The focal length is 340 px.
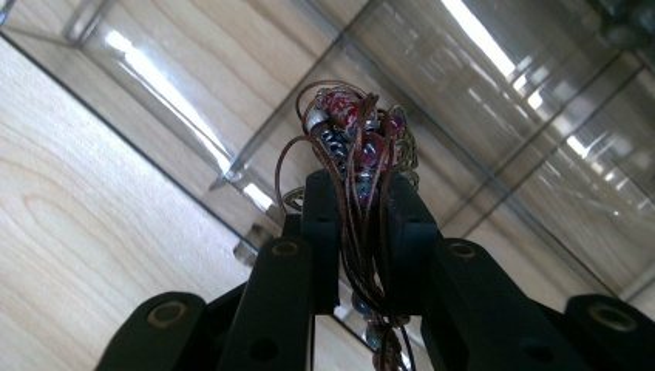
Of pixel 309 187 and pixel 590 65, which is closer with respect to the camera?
pixel 309 187

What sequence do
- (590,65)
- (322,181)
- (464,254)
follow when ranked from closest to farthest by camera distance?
1. (464,254)
2. (322,181)
3. (590,65)

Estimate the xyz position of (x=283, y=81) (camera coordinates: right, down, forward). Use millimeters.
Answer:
(-16, -37, 121)

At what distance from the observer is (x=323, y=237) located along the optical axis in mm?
76

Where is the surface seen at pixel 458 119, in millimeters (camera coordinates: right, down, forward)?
(47, -24, 121)

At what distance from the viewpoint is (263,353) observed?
0.049 m

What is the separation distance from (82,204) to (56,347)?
64 millimetres

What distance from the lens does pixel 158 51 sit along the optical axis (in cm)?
12.0

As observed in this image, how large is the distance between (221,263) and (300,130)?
61 mm

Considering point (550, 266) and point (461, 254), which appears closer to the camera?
point (461, 254)

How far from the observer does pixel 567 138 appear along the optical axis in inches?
4.77

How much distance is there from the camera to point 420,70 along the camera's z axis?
119mm

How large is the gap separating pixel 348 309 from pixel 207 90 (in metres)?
0.099

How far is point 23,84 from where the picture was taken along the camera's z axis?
124mm

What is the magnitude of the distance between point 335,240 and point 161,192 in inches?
3.34

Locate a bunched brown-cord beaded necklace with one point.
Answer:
(359, 146)

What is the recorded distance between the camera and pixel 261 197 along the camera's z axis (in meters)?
0.128

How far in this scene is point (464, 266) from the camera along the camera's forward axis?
0.066 metres

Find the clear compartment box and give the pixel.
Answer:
[501,99]
